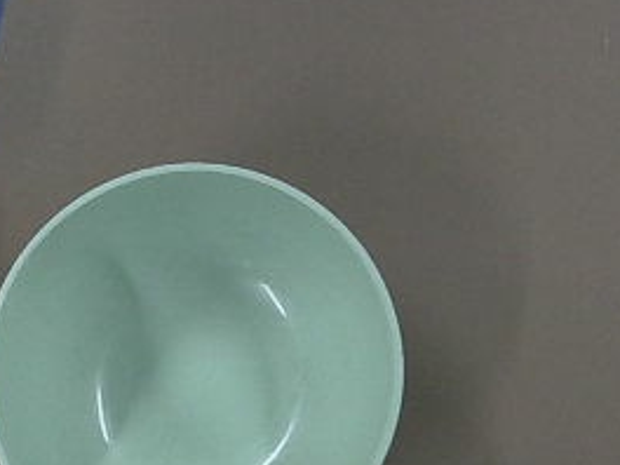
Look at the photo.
Q1. i need the depth for the point at (576, 440)
A) 210 mm B) 390 mm
A1. B

Q2. Give me the direct distance from the point at (576, 440) to the point at (358, 367).
A) 36 mm B) 22 mm C) 57 mm D) 90 mm
A2. D

Q3. What distance separates the point at (522, 459) from the point at (15, 402)?
A) 178 mm B) 96 mm
A3. A

Q4. Find the depth of the point at (618, 275).
A) 404 mm B) 217 mm
A4. A

Q5. distance from camera to the point at (358, 367)?
A) 197 mm B) 109 mm C) 358 mm
A5. C

